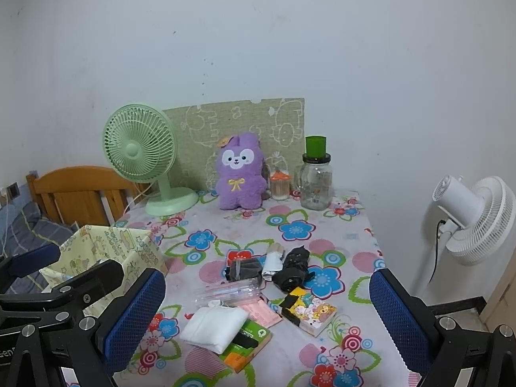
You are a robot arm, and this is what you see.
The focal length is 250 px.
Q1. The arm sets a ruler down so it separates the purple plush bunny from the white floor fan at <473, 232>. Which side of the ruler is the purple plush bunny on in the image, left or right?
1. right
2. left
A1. 2

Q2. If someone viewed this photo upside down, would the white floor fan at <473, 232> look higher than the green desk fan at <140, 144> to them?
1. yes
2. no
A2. 1

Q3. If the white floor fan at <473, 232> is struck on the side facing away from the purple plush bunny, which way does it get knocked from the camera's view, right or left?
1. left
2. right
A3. 1

